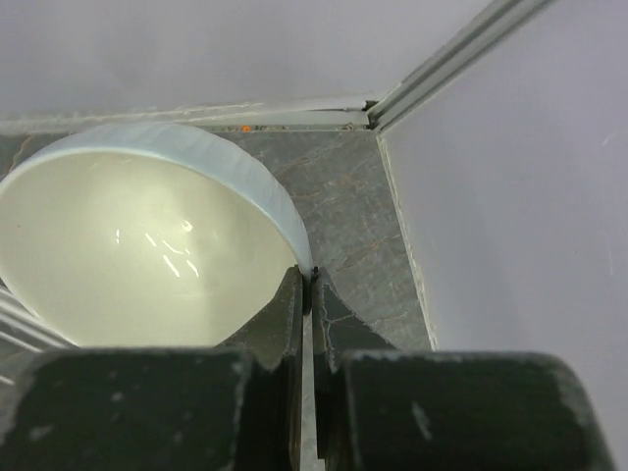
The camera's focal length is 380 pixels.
I want to know how far the spot at pixel <65, 31> is from the camera.
~27.5 cm

Need to know how much deeper the spot at pixel <450, 154> is than the spot at pixel <85, 189>.
~34.9 cm

Where along the depth axis is the spot at pixel <361, 438>, counting from the camera?
~3.1 cm

Please verify whether the lens is less than 20 cm from the spot at pixel <339, 306>. Answer yes or no.
yes

If I'm looking through this camera, how far away is the spot at pixel <1, 221>?
~12.7 cm

From the camera, how far is the spot at pixel <19, 67>?
~29.5 cm

